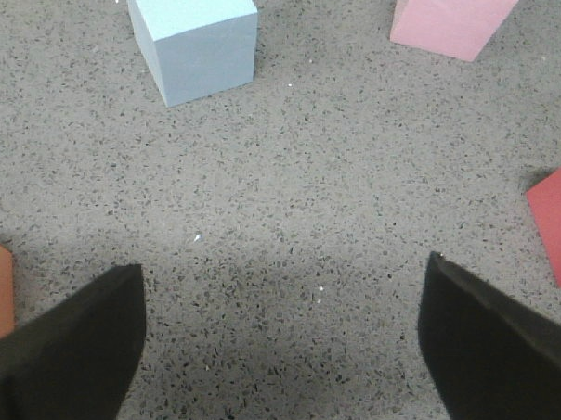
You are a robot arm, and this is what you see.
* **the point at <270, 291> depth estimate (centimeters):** 25.1
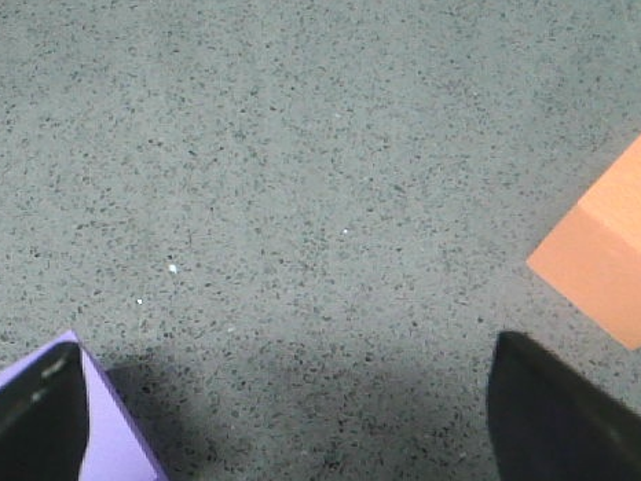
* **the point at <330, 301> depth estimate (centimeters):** 31.2
